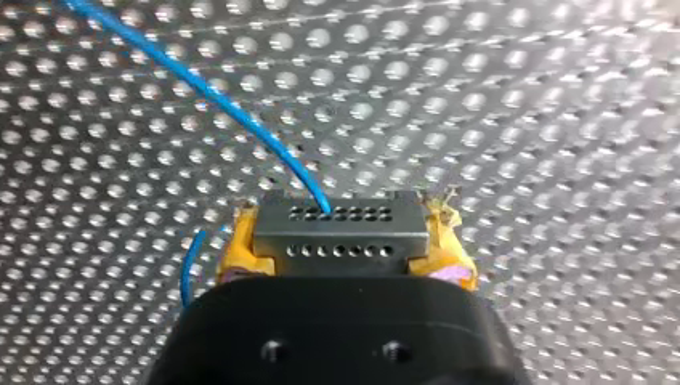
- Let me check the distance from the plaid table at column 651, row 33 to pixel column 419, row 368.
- No plaid table in view, so I can't say.
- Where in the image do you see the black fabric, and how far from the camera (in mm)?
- I can't spot any black fabric.
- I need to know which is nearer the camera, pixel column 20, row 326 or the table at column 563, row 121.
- The table at column 563, row 121 is closer to the camera.
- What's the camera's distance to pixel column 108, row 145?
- Pixel column 108, row 145 sits about 296 mm away.
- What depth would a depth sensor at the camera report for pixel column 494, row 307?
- Pixel column 494, row 307 sits about 309 mm away.
